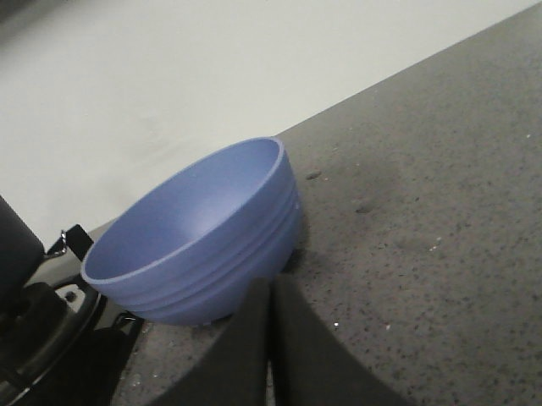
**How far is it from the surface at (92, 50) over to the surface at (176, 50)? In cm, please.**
10.5 cm

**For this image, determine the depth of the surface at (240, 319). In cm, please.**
8.8 cm

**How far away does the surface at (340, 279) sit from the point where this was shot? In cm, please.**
24.1 cm

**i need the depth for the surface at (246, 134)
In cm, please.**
58.1 cm

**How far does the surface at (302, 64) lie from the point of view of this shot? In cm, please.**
54.2 cm

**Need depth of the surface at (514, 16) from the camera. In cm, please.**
50.1 cm

